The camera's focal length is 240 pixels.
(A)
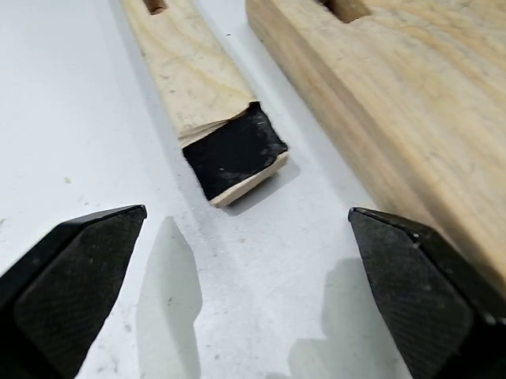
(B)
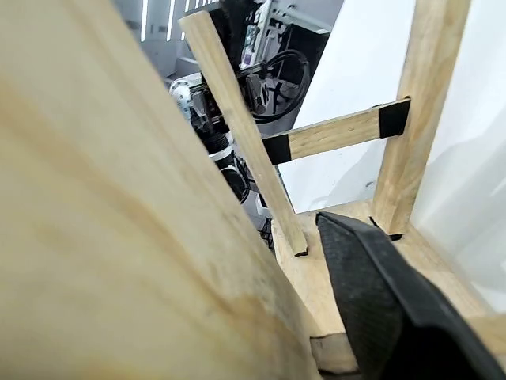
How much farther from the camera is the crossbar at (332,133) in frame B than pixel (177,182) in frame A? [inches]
2.9 inches.
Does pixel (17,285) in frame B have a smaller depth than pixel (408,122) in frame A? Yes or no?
Yes.
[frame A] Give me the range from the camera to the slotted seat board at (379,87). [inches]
Approximately 3.7 inches.
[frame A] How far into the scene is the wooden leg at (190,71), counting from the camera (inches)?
Approximately 4.5 inches.
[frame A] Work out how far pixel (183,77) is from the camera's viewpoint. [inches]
Approximately 4.4 inches.
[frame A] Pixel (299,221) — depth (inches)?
Approximately 4.2 inches.
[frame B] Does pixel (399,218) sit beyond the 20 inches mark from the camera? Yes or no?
No.
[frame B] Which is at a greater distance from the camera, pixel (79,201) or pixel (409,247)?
Pixel (409,247).
